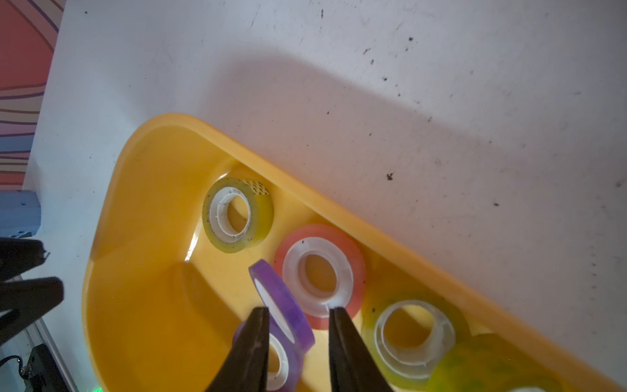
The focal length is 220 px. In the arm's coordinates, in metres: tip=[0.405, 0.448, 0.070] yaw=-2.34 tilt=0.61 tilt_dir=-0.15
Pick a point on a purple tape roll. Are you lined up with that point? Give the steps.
Purple tape roll: pixel (284, 379)
Where the gripper would land if lowered vertically: (330, 289)
Offset right in the picture ≈ -0.033 m
Offset up in the picture ≈ -0.062 m
Picture right, in the arm's axes = (cos(yaw), sin(yaw)) = (cos(-2.34), sin(-2.34)) = (-0.696, -0.718)
Picture up, in the arm's axes = (-sin(yaw), cos(yaw)) = (0.718, -0.696)
Move = offset right × picture right + offset up × picture up = -0.033 × (-0.696, -0.718) + (-0.062) × (0.718, -0.696) = (-0.022, 0.067) m
New position = tip + move = (0.405, 0.448) + (-0.022, 0.067) = (0.383, 0.515) m
Distance to move = √((-0.022)² + 0.067²) = 0.071 m
Lined up (within 0.02 m)? 0.071 ≥ 0.02, so no
